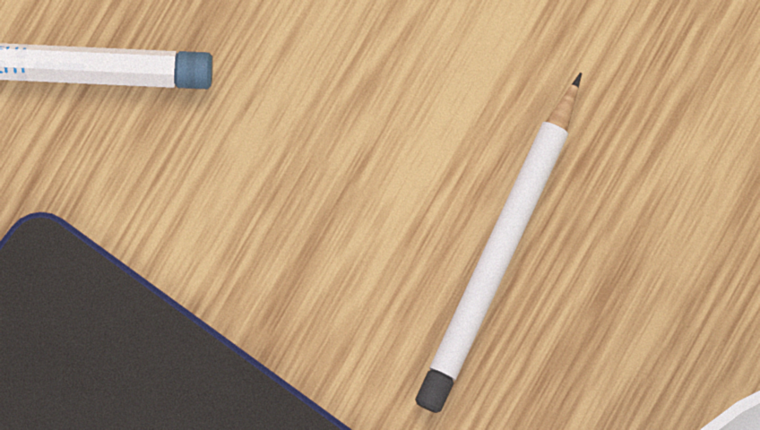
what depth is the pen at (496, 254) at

89 cm

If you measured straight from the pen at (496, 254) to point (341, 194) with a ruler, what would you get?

5 cm

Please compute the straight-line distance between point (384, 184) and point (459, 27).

5 cm

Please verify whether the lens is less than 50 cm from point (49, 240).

No

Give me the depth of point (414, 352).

90 cm

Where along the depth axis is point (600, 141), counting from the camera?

91 cm

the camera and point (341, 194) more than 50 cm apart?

Yes

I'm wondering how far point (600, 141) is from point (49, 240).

16 cm

